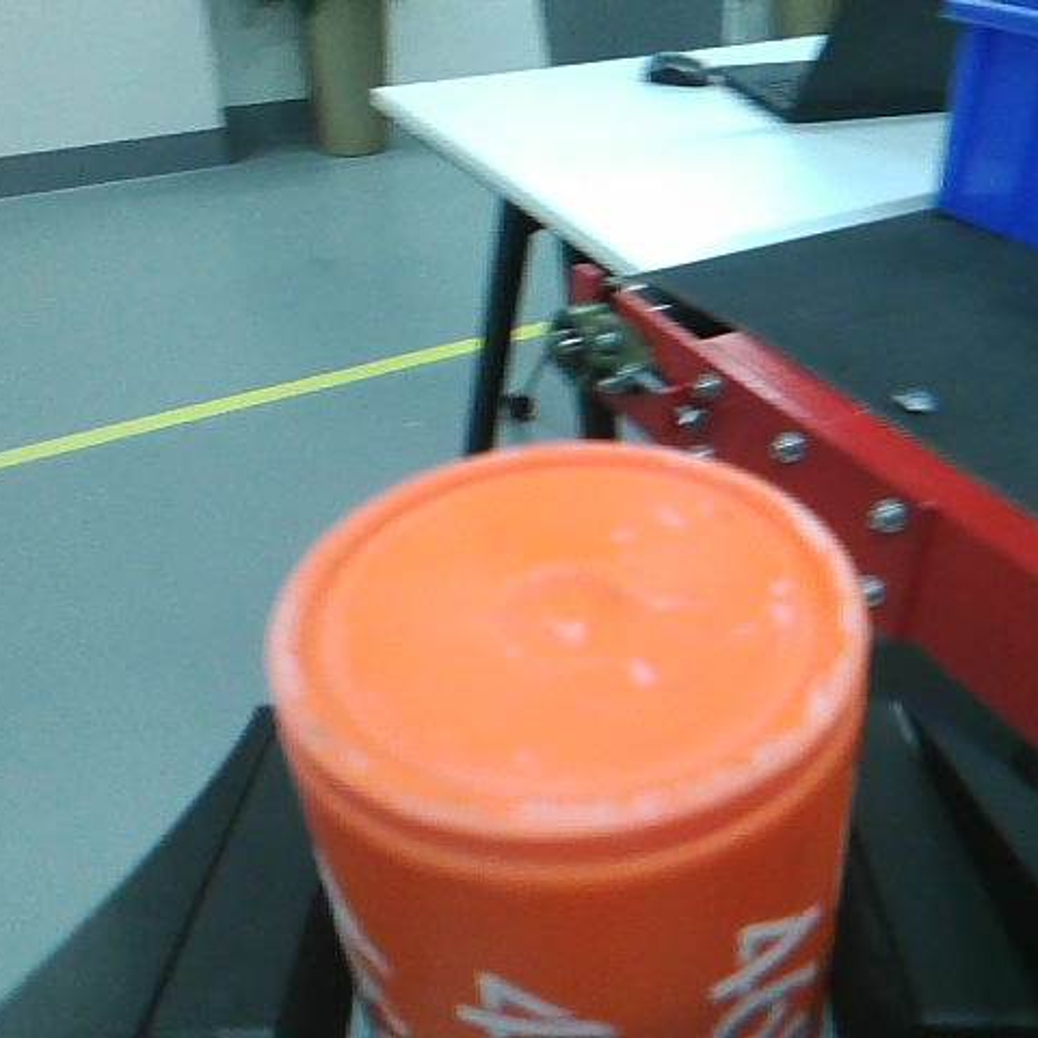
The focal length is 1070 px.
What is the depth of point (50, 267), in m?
3.043
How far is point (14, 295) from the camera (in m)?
2.883
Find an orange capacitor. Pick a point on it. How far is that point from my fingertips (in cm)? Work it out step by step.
Where the fingertips would meet: pixel (572, 751), depth ≈ 12.0 cm
Orange capacitor: pixel (565, 693), depth ≈ 7.9 cm
Ahead = object depth - fingertip depth = 7.9 - 12.0 = -4.1 cm
Right of the fingertips ≈ -0.1 cm
Down from the fingertips ≈ -1.5 cm
Distance = √(ahead² + right² + down²) = √((-4.1)² + (-0.1)² + (-1.5)²) = 4.4 cm
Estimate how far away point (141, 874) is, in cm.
8.6
